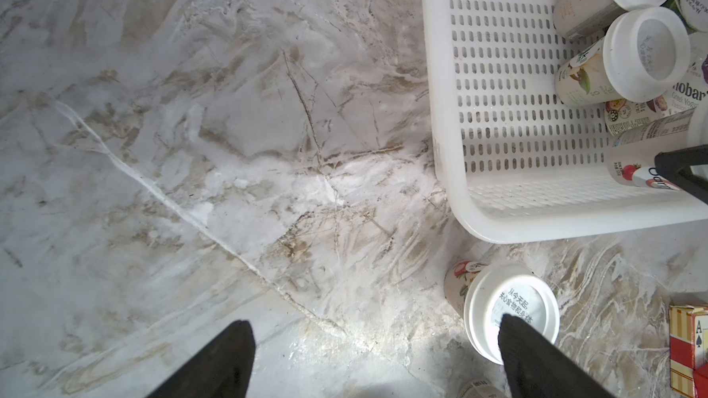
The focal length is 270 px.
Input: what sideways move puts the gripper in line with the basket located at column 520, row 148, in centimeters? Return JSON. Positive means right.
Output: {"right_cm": 15.1}
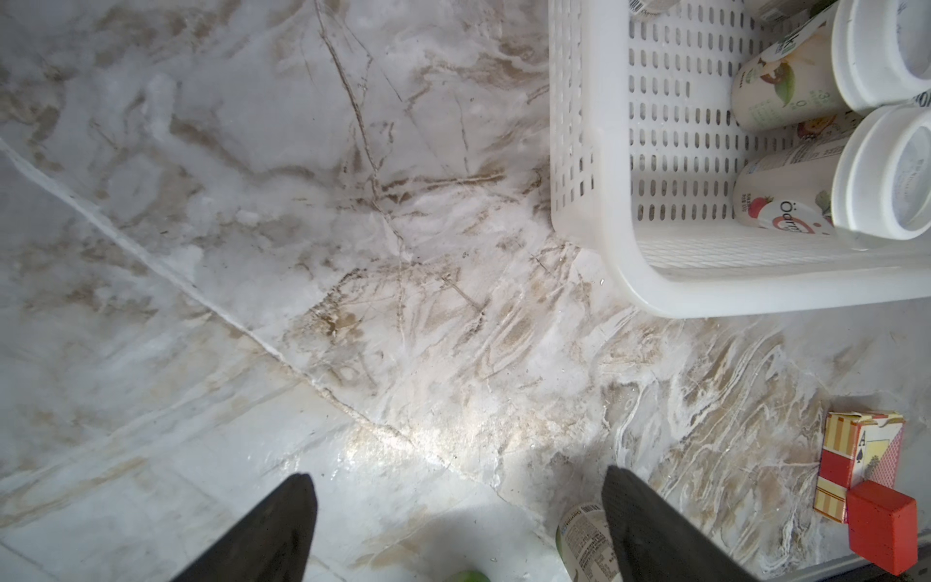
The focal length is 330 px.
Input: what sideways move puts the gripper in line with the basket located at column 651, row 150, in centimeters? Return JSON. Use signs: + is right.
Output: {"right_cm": 13.2}
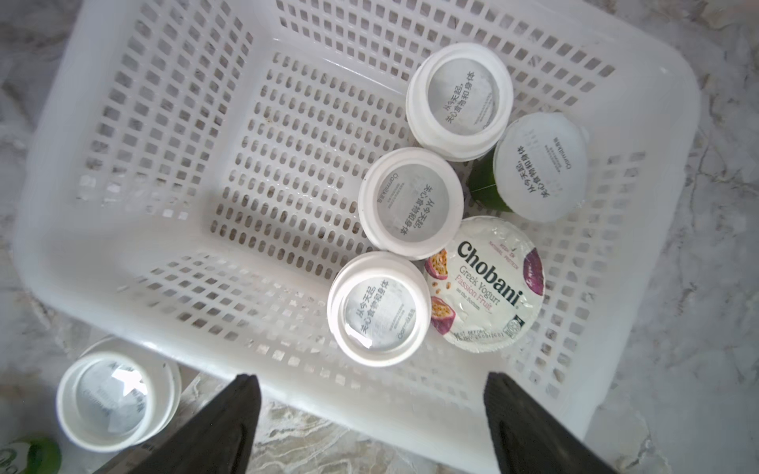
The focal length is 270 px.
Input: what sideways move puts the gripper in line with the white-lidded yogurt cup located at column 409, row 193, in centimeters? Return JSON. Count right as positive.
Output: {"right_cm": 2.3}
